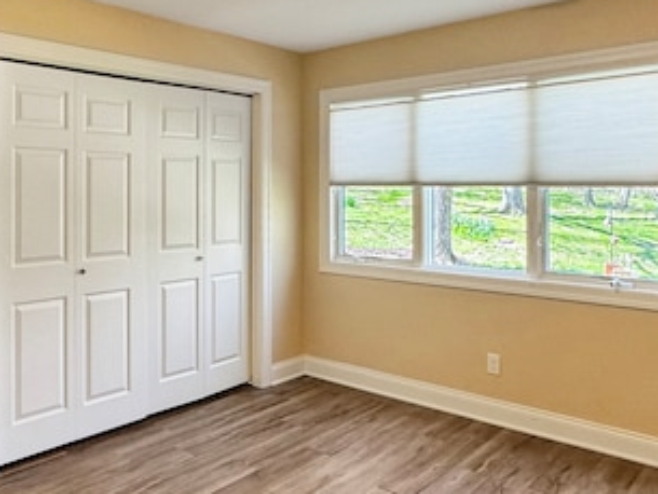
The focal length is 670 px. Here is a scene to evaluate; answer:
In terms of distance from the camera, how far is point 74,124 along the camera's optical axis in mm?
3659

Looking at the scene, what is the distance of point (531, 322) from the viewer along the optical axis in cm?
402

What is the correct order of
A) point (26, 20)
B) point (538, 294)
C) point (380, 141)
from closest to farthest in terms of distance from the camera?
point (26, 20) < point (538, 294) < point (380, 141)

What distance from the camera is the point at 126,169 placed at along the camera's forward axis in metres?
3.96

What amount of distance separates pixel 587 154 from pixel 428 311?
1.36 meters

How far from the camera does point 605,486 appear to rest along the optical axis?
327cm

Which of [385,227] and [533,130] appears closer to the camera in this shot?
[533,130]

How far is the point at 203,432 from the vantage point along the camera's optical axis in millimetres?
3897

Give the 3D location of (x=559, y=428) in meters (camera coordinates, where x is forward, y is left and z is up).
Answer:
(3.88, -1.33, -1.06)

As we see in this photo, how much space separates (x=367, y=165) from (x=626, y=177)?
1.73 meters

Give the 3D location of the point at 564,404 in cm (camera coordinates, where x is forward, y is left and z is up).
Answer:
(389, -135, -92)

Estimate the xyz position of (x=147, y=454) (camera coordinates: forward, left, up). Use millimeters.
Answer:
(3548, 1014, -1158)

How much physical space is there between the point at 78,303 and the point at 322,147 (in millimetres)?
2191

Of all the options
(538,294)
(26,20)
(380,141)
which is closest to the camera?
(26,20)

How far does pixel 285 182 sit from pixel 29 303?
2.18 m

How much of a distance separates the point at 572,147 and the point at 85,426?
3175 mm

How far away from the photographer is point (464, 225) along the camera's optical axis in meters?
4.44

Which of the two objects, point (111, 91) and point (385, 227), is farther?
point (385, 227)

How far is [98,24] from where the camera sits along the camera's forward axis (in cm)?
371

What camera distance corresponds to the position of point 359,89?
4802 millimetres

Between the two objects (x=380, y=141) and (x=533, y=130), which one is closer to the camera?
(x=533, y=130)

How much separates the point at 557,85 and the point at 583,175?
53 centimetres

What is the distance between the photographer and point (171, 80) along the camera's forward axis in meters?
4.14
